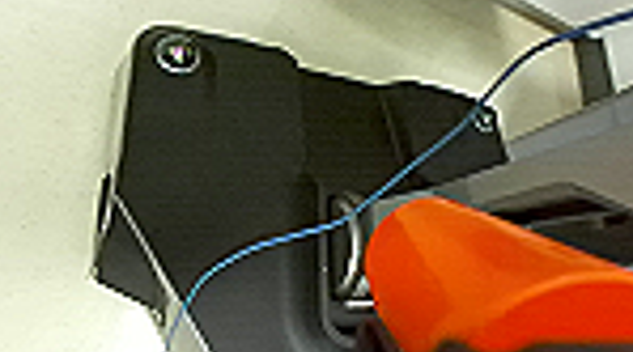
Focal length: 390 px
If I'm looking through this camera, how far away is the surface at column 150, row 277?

approx. 16.4 inches

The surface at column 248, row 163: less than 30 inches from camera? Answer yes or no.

yes

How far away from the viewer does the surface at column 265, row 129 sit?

approx. 19.7 inches

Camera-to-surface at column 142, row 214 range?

approx. 15.7 inches

